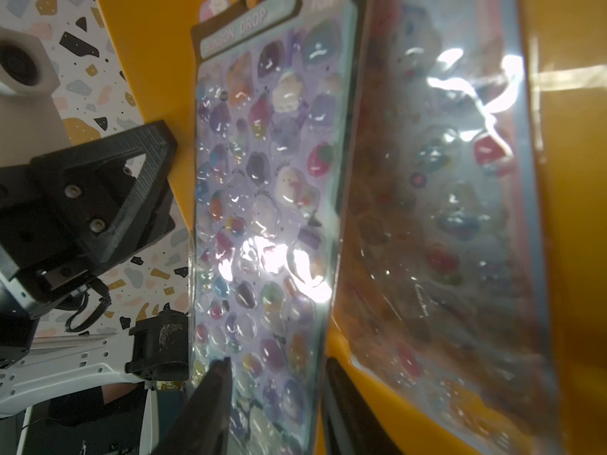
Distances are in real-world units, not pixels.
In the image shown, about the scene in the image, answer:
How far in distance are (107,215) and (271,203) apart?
0.111 meters

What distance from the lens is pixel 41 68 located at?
13.9cm

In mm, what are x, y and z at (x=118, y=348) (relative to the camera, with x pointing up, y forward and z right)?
(-161, 337, -264)

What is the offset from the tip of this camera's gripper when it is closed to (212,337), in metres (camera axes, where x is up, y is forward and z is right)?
(0.000, 0.026, -0.035)

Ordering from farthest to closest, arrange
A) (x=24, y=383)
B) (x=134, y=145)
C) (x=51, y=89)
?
(x=24, y=383)
(x=51, y=89)
(x=134, y=145)

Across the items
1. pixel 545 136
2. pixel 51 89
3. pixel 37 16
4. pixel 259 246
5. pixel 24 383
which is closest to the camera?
pixel 545 136

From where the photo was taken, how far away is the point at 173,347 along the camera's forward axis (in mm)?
359

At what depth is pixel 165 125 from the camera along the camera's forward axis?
12.1cm

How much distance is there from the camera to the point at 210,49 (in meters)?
0.106

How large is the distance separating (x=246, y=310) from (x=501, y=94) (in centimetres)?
10.5

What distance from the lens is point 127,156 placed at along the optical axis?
4.95 inches

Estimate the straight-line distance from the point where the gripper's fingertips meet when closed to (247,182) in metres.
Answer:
0.068

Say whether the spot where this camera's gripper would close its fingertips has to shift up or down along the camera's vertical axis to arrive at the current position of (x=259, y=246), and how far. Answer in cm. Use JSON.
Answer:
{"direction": "up", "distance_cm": 4.3}

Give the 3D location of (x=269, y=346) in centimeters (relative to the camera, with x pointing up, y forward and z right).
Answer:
(-4.4, 9.9, -1.4)

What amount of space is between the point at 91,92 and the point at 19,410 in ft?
1.691

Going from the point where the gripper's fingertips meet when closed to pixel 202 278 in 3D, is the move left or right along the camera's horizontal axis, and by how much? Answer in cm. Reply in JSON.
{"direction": "left", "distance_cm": 4.1}

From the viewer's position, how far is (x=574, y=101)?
0.221 feet

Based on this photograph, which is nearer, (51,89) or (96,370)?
(51,89)

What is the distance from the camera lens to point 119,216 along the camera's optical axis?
0.128m

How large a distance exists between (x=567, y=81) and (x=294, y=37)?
0.069 m

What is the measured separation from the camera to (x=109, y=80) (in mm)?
477

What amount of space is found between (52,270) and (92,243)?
0.023 meters

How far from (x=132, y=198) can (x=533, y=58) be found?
0.521ft

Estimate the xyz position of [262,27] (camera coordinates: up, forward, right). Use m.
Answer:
(0.064, 0.086, -0.014)

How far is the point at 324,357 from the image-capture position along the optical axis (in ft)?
0.282

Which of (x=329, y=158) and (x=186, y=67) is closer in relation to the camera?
(x=329, y=158)

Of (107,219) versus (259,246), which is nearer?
(259,246)
